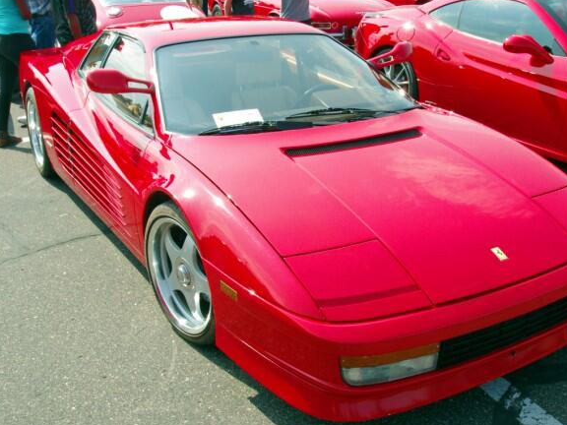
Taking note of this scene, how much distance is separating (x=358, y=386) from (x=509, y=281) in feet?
2.11

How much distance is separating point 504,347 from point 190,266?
4.41ft

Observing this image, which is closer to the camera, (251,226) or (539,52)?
(251,226)

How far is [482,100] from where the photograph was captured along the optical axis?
5.27m

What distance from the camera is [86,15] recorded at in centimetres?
665

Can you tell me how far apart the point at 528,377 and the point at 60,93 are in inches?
127

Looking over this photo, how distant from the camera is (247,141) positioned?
3.03 meters

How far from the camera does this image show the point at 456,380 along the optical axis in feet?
7.37

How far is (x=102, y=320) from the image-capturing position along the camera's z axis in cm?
325

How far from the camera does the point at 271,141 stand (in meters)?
3.03

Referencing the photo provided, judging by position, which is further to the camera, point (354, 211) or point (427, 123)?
point (427, 123)

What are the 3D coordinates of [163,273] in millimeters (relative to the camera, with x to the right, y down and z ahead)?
(-566, 287, 3144)

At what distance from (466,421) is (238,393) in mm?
900

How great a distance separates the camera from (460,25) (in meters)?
5.66

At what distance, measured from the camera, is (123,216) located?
134 inches

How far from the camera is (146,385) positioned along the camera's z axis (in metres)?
2.76

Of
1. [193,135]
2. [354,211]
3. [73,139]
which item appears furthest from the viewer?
[73,139]

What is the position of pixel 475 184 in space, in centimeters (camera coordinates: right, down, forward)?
(80, -12, 276)

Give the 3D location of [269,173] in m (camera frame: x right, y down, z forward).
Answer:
(-0.06, -0.16, 2.77)

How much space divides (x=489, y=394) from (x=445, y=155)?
1047 millimetres

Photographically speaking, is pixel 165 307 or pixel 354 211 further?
pixel 165 307

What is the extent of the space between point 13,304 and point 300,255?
185cm

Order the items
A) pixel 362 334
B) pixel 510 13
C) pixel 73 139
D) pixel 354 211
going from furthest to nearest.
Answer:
pixel 510 13 → pixel 73 139 → pixel 354 211 → pixel 362 334
